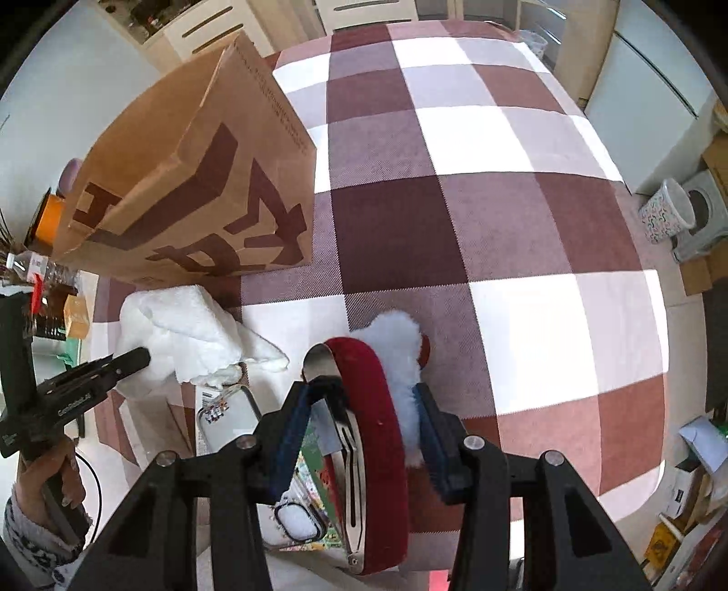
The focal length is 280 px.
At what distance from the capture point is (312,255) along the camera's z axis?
0.702 ft

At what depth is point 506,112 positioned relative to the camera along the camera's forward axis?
18.6 centimetres

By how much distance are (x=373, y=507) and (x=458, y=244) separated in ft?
0.552

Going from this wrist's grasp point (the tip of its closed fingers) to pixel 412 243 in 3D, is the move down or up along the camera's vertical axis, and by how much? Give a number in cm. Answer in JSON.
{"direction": "up", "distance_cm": 8.4}

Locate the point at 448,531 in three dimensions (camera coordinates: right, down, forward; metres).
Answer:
(0.066, 0.168, 0.154)

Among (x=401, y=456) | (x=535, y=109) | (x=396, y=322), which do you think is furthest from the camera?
(x=535, y=109)

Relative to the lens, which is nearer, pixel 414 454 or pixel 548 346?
pixel 414 454

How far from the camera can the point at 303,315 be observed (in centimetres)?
20.8

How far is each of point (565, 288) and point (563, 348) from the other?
42 millimetres

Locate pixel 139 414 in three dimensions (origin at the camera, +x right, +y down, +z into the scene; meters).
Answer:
(-0.216, 0.102, 0.192)

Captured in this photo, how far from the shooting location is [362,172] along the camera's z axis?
214mm

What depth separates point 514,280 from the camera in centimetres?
16.9

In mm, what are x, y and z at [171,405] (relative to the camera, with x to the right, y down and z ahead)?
(-204, 103, 237)

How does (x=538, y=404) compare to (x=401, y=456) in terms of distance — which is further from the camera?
(x=538, y=404)

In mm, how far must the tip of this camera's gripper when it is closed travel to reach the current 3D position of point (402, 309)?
74

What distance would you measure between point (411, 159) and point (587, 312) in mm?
181

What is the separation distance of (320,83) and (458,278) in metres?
0.285

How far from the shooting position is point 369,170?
21.3 centimetres

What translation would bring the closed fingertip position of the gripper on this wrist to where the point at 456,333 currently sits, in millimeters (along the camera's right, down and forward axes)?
(60, -21, 45)

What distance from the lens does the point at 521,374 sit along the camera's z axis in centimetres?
15.8

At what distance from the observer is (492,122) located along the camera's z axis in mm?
187

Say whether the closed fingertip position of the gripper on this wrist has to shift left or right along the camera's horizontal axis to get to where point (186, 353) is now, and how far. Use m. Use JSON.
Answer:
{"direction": "left", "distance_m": 0.138}

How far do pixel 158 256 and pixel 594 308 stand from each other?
0.314 metres

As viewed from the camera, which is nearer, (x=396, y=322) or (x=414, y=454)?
(x=414, y=454)

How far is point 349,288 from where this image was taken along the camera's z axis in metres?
0.202

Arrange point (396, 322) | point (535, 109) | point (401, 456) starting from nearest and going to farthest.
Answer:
point (401, 456)
point (396, 322)
point (535, 109)
